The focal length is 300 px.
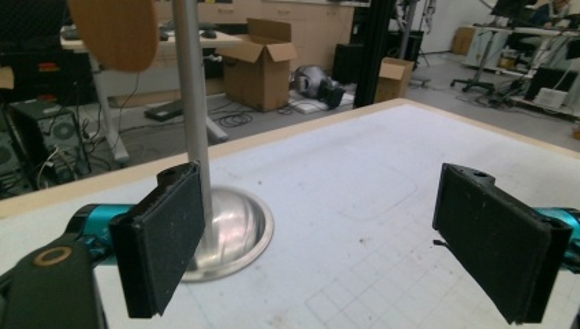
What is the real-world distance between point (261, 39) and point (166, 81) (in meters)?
0.986

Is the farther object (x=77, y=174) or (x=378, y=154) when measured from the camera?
(x=77, y=174)

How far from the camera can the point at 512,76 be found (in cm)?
428.1

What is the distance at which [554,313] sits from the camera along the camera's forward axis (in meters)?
0.256

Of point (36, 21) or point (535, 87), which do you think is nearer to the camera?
point (36, 21)

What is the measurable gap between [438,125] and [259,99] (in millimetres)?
1911

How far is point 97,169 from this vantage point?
5.010 ft

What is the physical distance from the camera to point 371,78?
1.520m

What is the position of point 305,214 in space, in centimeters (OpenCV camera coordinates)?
(1.8, 5.9, 35.1)

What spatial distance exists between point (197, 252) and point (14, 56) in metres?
2.550

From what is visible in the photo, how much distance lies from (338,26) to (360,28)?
37.2 cm

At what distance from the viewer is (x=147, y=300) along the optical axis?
0.066 m

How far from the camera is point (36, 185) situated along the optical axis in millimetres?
1267

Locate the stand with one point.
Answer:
(205, 206)

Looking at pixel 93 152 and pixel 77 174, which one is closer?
pixel 77 174

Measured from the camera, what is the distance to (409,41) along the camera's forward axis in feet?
12.280

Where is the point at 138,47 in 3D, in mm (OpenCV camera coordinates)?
(-113, -87, 220)

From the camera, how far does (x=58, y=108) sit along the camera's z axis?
4.432 ft
